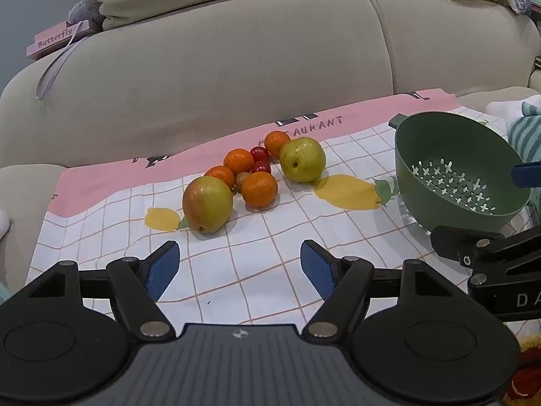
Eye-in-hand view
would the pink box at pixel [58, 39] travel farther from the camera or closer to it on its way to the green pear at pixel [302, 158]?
closer
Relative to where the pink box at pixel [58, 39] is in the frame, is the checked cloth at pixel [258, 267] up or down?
down
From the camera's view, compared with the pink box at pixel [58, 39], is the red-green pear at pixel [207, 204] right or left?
right
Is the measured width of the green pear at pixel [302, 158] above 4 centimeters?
yes
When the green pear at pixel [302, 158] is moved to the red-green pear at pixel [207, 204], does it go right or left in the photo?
left
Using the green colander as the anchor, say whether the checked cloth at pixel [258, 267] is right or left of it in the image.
left
